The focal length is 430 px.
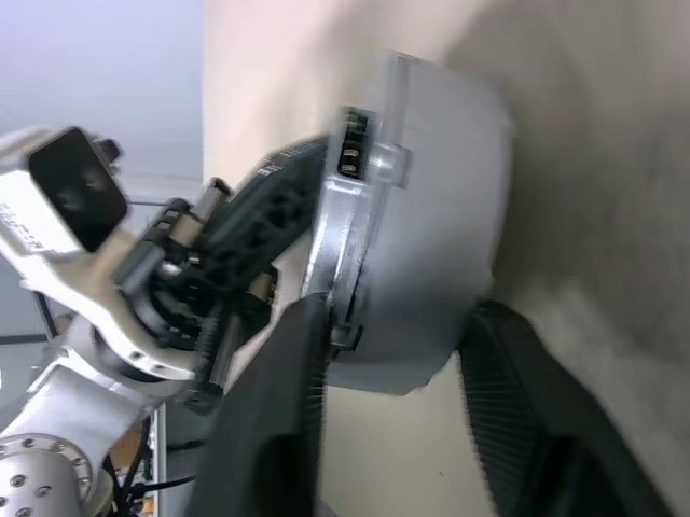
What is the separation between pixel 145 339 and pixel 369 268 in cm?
11.8

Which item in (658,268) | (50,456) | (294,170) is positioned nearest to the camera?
(658,268)

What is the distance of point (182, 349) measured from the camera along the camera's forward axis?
0.560ft

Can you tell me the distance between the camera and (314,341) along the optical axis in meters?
0.072

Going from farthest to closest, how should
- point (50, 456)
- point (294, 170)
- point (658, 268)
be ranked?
point (50, 456)
point (294, 170)
point (658, 268)

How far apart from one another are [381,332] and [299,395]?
2.8cm

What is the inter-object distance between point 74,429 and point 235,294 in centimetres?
11.8

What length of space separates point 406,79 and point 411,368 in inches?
2.42

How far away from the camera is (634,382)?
84 mm

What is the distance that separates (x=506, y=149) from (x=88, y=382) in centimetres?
20.1

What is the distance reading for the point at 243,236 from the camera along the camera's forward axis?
14.6cm

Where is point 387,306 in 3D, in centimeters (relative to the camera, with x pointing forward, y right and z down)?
(8.5, 1.0, 1.0)

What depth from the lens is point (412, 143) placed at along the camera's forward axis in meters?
0.083

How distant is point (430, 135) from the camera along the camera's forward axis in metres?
0.084

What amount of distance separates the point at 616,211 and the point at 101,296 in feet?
0.526

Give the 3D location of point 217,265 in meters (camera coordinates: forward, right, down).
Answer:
(0.152, -0.044, 0.003)

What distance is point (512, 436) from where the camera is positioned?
0.219 feet

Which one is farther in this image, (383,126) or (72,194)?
(72,194)

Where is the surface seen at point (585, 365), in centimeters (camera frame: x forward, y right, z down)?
(9.3, 5.4, 2.4)

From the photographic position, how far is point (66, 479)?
0.201 metres

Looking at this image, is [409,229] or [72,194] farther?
[72,194]

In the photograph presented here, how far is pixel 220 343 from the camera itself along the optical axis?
0.160 meters

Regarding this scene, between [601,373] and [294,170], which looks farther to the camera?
[294,170]
